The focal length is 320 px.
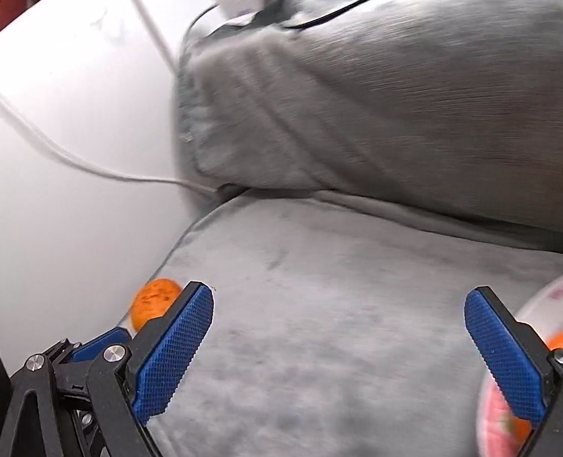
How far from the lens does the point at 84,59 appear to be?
0.971ft

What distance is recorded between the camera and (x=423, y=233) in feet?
0.85

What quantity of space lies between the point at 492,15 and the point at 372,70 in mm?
83

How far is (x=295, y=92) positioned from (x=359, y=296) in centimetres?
17.6

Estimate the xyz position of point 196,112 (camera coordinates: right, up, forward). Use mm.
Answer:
(-109, 139, 367)

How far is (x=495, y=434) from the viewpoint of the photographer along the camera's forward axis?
116 mm

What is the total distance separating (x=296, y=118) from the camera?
0.886 feet

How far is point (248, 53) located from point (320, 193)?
16.9 centimetres

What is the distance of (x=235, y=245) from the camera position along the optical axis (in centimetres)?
37.6

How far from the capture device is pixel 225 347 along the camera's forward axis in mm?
285

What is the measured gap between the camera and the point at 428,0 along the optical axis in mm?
130

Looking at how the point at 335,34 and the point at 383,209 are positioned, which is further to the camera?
the point at 383,209

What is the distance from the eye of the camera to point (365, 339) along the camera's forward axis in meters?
0.23

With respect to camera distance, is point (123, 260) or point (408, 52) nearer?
point (408, 52)

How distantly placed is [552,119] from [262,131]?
286mm

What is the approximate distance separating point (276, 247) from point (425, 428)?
0.757 ft

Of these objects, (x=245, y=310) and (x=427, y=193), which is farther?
(x=245, y=310)

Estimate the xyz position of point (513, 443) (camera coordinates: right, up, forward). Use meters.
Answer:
(0.116, -0.124, 0.109)

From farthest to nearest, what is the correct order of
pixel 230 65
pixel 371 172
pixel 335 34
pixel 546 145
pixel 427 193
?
pixel 230 65
pixel 371 172
pixel 427 193
pixel 335 34
pixel 546 145

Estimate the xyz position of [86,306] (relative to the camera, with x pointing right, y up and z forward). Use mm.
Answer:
(-268, -109, 366)

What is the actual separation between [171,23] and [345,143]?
0.30 m

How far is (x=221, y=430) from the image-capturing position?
0.741 ft

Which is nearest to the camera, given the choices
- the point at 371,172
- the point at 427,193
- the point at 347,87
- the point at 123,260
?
the point at 347,87
